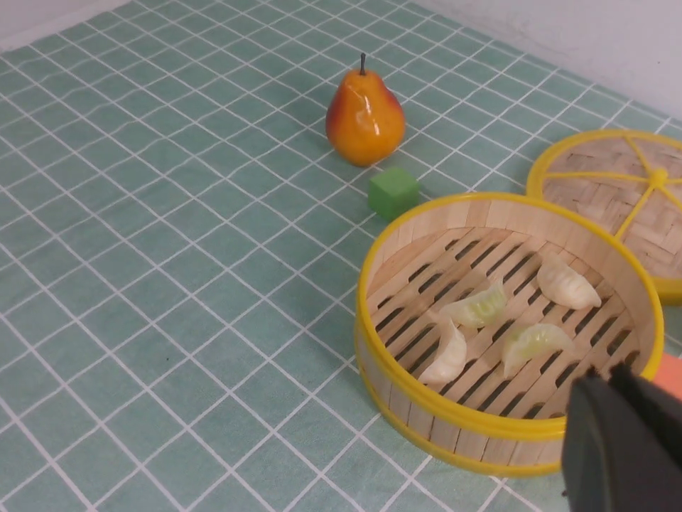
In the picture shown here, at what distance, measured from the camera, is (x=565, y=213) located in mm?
532

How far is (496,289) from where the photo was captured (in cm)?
50.7

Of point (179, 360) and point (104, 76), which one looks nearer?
point (179, 360)

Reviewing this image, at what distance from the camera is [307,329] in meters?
0.528

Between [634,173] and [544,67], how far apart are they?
0.235 m

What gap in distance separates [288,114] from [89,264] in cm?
27.8

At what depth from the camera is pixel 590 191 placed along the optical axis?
0.597 meters

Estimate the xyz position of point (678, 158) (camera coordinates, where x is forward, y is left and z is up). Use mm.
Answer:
(643, -338, 97)

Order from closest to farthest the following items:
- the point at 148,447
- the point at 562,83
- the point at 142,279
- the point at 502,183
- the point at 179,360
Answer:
the point at 148,447 < the point at 179,360 < the point at 142,279 < the point at 502,183 < the point at 562,83

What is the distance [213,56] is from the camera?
81.2 centimetres

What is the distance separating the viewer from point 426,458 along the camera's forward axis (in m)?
0.460

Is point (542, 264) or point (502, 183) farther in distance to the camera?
point (502, 183)

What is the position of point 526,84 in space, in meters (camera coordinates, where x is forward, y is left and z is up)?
(0.769, -0.221, 0.204)

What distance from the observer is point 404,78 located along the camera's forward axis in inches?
30.73

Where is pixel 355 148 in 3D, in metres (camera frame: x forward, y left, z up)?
(0.621, -0.014, 0.103)

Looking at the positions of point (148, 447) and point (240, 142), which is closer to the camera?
point (148, 447)

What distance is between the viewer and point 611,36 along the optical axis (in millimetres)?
745

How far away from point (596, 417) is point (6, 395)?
0.499m

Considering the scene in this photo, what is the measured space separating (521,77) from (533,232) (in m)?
0.302

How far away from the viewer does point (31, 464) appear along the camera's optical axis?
17.90 inches

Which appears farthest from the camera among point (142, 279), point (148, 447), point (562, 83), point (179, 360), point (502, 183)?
point (562, 83)

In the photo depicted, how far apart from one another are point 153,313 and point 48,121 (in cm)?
31.7

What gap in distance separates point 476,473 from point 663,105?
52.0 centimetres
